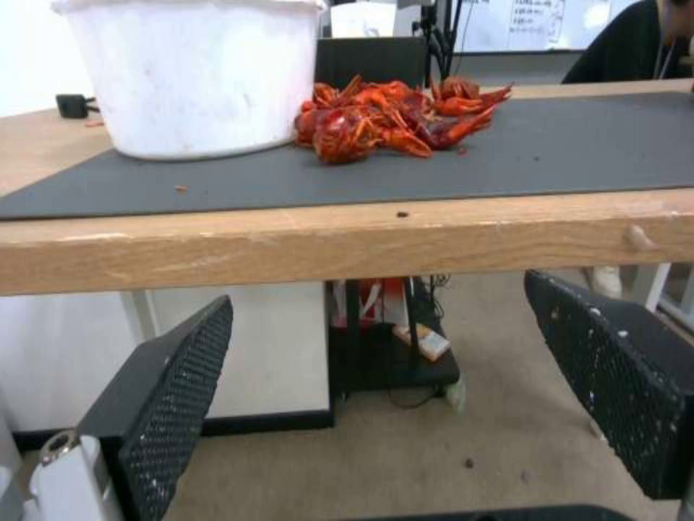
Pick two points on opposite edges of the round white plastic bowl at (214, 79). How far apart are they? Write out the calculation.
True size ≈ 18.5 cm
Edge pixels: (92, 79), (312, 79)
Size in the image = 312 - 92 = 220 px
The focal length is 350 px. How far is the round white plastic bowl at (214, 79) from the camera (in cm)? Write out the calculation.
Distance from the camera = focal length · true size / size in the image = 350 · 18.5 / 220 = 29.4 cm
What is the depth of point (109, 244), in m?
0.193
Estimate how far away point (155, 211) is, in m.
0.215
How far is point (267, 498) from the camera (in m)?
0.933
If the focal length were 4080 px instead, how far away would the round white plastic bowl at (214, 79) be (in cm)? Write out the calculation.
Distance from the camera = focal length · true size / size in the image = 4080 · 18.5 / 220 = 343.1 cm
